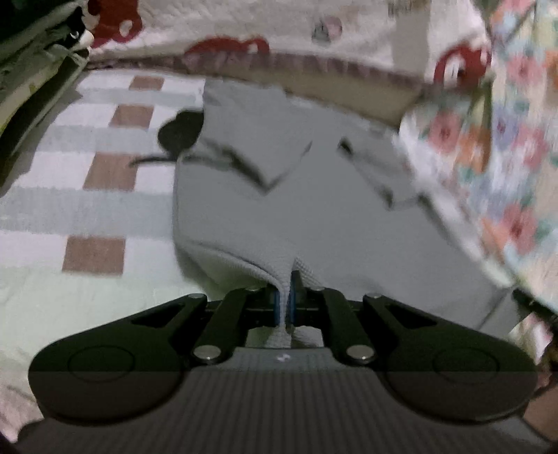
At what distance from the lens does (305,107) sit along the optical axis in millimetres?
587

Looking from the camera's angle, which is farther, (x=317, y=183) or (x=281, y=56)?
(x=281, y=56)

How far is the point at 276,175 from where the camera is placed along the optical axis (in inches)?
14.51

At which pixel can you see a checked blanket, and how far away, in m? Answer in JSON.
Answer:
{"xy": [98, 175], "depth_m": 0.258}

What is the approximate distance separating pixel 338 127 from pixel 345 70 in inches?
6.48

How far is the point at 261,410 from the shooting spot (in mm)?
41

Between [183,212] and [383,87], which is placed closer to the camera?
[183,212]

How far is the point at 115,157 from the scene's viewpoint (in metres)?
0.285

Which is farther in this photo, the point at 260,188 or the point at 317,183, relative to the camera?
the point at 317,183

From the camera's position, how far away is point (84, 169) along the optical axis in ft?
0.831

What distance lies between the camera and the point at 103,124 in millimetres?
312

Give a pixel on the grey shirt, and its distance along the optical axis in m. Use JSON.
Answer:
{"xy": [314, 210], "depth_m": 0.362}

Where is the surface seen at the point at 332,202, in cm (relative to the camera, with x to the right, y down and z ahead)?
(7.6, -2.0, 39.2)

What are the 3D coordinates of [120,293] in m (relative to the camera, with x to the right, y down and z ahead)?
(-0.146, 0.070, 0.194)

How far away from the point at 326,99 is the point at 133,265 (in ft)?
2.069

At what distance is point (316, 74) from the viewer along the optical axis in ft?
1.904

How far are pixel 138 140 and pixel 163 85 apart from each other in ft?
0.640

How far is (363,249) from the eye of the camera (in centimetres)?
35.0

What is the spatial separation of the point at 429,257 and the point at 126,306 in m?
0.445
